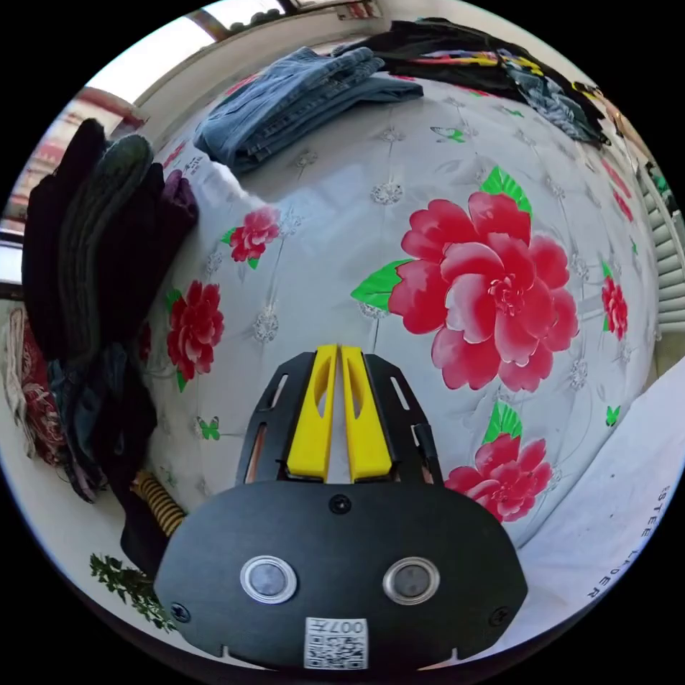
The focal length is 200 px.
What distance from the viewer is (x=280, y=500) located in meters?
0.04

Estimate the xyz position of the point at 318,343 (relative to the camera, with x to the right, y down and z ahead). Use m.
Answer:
(-0.019, 0.000, 0.154)

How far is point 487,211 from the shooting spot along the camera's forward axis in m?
0.12

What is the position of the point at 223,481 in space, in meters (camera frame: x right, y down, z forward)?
(-0.137, 0.159, 0.174)

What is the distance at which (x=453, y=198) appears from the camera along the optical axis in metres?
0.13

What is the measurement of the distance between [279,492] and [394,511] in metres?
0.03

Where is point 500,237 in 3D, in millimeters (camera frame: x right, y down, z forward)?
(132, -89, 125)

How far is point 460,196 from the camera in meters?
0.13

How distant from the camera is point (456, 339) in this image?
0.418 feet

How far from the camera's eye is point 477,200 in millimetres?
124

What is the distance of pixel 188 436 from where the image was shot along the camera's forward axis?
0.19m

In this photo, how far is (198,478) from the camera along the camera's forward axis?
0.19 metres

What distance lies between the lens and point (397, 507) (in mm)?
43
